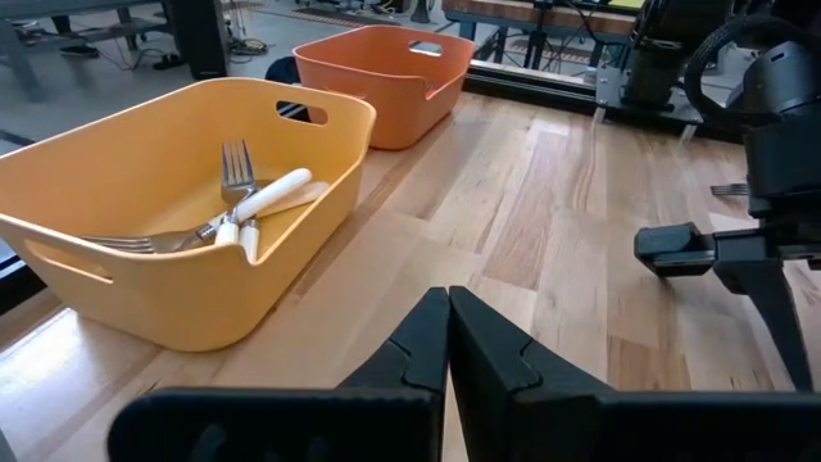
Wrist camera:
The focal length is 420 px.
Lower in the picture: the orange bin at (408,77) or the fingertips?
The fingertips are lower in the picture.
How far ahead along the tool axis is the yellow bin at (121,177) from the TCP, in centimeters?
Around 16.4 centimeters forward.
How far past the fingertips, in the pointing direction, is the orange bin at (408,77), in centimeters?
Around 29.5 centimeters to go.
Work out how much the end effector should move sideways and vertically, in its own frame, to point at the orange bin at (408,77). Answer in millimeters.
The in-plane displacement from the gripper axis to the orange bin at (408,77) amounts to 16 millimeters left and 61 millimeters up.
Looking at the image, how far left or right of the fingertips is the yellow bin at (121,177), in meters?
Best guess: 0.199 meters left.
